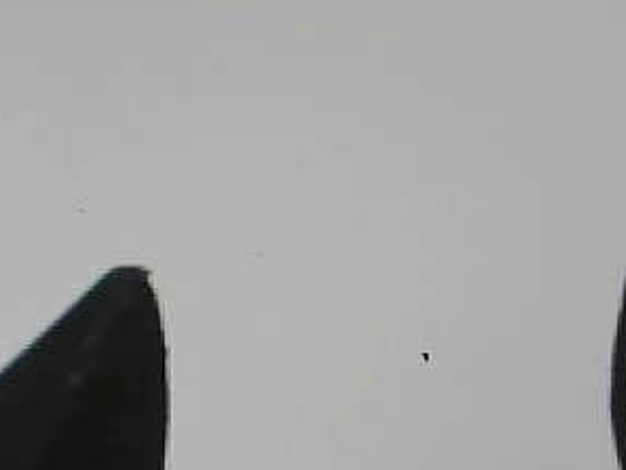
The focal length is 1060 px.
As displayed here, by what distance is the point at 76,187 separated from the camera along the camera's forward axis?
0.412 metres

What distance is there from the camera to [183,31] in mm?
450

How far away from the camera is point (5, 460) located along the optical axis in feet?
0.277

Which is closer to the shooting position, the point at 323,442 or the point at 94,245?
the point at 323,442

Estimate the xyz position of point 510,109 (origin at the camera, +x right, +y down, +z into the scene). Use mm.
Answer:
(78, -50, 415)

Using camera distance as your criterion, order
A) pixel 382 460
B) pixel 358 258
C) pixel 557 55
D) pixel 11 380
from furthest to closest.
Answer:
1. pixel 557 55
2. pixel 358 258
3. pixel 382 460
4. pixel 11 380

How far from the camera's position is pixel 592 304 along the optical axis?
1.208ft

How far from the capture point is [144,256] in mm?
392

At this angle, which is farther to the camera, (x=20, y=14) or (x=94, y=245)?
(x=20, y=14)

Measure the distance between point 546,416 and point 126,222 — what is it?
0.545ft

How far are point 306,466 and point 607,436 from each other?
3.81 inches

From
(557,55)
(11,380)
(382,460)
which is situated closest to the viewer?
(11,380)

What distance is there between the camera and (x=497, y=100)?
41.8 centimetres

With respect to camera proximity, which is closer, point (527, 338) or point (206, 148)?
point (527, 338)

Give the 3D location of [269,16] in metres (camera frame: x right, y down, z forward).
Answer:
(-0.019, -0.094, 0.452)

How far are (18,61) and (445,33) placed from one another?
0.581 ft

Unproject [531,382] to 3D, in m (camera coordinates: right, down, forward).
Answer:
(0.073, 0.049, 0.356)

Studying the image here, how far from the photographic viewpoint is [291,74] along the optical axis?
0.433 metres

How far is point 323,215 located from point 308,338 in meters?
0.050

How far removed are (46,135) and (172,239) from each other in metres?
0.073

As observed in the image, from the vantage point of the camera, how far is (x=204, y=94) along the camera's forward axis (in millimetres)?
431

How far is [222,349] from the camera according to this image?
37.1 cm

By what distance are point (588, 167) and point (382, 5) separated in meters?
0.117
